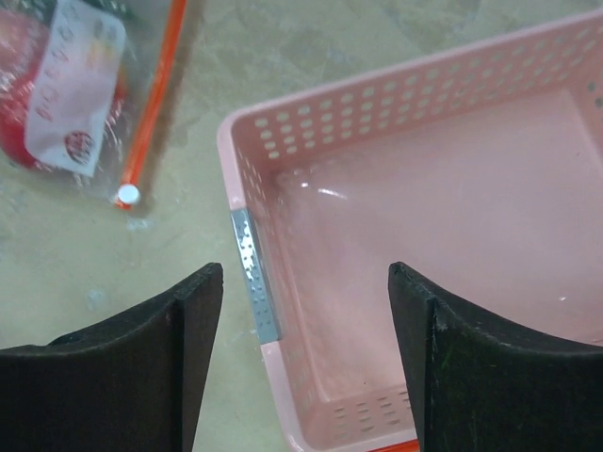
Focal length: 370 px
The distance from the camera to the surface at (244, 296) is 29.4 centimetres.
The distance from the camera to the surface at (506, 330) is 8.0 centimetres.
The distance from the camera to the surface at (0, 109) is 28.1 centimetres.
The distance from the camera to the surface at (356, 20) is 34.2 centimetres.
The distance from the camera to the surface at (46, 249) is 31.6 centimetres.
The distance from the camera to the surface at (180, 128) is 33.1 centimetres.
